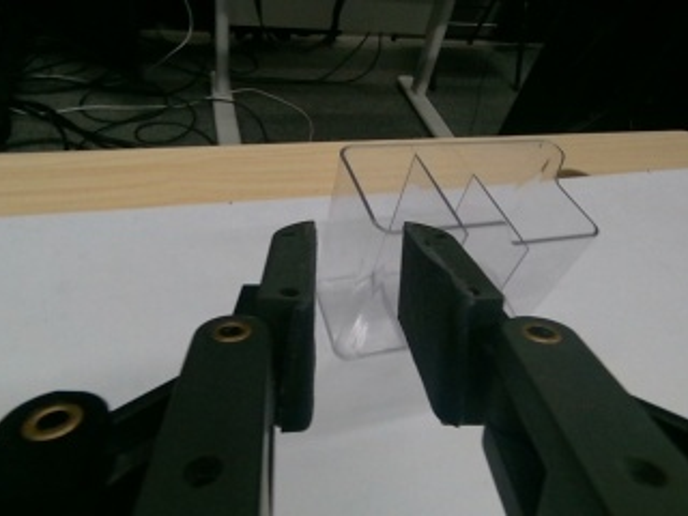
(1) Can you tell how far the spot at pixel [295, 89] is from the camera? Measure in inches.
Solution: 68.2 inches.
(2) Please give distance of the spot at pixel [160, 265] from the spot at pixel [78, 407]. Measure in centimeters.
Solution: 24.0 centimeters.
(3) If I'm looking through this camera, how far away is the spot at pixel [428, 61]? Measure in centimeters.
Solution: 168.3 centimeters.
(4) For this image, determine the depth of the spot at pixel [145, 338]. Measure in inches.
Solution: 9.9 inches.
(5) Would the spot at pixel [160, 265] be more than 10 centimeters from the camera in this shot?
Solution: Yes.
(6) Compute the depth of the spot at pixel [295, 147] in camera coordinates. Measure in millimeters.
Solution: 427 millimeters.
